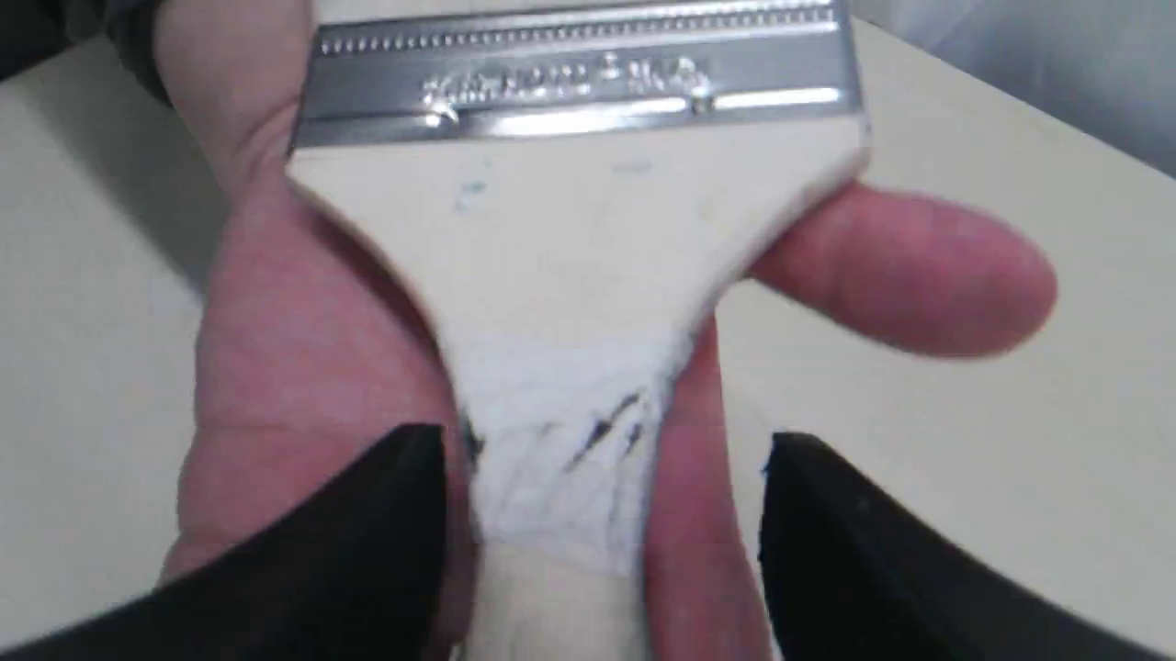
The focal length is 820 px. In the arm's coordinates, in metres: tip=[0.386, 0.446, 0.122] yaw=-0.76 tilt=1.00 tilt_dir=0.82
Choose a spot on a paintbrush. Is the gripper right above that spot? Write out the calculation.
Paintbrush: at (569, 229)
Where the gripper would land: (604, 490)
Offset right in the picture ≈ -0.005 m
Offset up in the picture ≈ 0.028 m
Picture right, in the arm's axes = (cos(yaw), sin(yaw)) = (cos(-0.76), sin(-0.76)) = (0.725, -0.689)
Picture up, in the arm's axes = (-sin(yaw), cos(yaw)) = (0.689, 0.725)
Move = offset right × picture right + offset up × picture up = -0.005 × (0.725, -0.689) + 0.028 × (0.689, 0.725) = (0.016, 0.024) m
New position = tip + move = (0.386, 0.446) + (0.016, 0.024) = (0.402, 0.470) m
Length of the move = √(0.016² + 0.024²) = 0.029 m
Lined up (within 0.02 m)? 0.029 ≥ 0.02, so no
